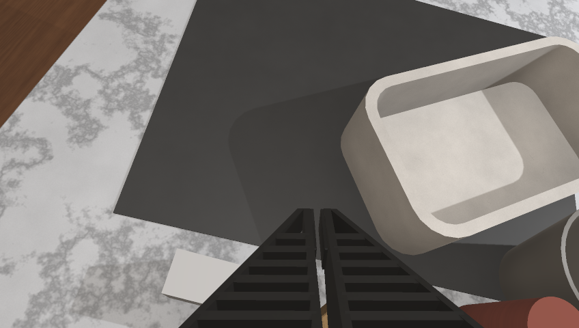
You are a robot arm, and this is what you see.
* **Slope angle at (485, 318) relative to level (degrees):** 90
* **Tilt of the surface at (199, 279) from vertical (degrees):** 90
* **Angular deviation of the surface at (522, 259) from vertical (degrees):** 9
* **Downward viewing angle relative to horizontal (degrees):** 66
